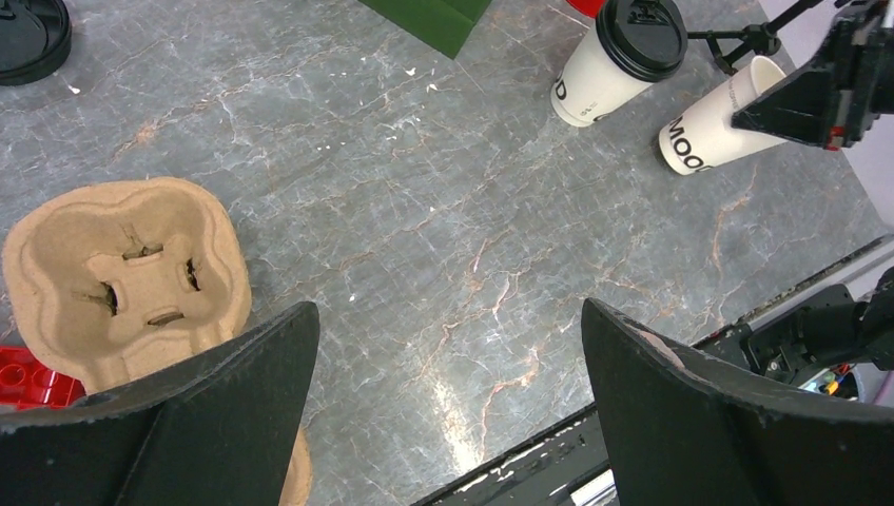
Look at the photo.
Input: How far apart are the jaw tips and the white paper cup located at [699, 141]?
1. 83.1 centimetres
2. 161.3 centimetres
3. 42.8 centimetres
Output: 3
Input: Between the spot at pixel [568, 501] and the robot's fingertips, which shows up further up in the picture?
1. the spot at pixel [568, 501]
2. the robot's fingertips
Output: 2
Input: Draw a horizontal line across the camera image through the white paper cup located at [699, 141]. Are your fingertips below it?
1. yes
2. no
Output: 1
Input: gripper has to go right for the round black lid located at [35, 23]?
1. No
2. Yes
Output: 1
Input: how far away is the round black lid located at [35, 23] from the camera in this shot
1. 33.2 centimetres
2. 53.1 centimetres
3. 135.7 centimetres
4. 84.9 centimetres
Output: 1
